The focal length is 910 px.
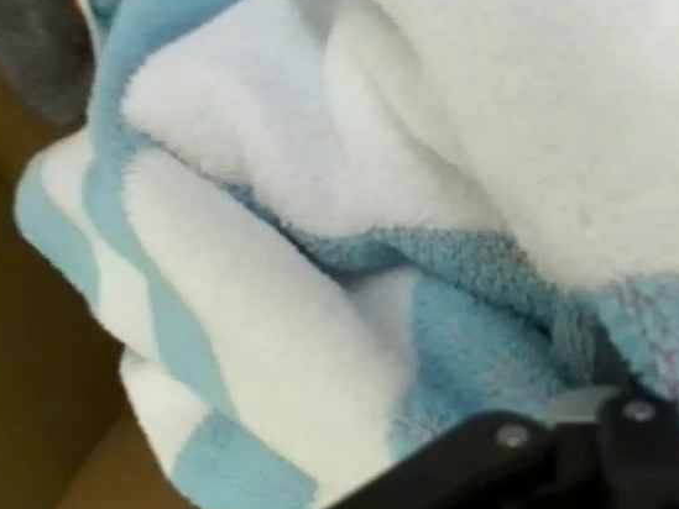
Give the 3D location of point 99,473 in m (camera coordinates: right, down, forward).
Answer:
(-0.142, 0.133, 0.576)

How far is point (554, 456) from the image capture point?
0.119 m

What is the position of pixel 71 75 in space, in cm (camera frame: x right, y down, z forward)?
(-14.9, -10.1, 55.8)

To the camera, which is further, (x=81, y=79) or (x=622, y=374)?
(x=81, y=79)

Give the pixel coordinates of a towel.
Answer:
[548,71]

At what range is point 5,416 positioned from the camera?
1.931 feet

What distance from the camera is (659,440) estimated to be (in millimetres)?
116

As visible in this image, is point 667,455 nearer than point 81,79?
Yes

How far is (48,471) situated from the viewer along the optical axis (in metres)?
0.590

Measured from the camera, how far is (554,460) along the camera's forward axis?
0.119 metres

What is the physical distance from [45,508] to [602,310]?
50.9 cm

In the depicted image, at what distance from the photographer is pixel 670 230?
133mm

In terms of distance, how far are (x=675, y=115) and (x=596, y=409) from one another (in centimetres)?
4.6

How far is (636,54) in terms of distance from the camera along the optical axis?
0.430 feet

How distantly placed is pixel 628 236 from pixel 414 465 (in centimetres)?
5.0

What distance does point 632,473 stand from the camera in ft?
0.340

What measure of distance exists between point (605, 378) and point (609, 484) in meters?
0.043

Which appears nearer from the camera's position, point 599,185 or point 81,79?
point 599,185
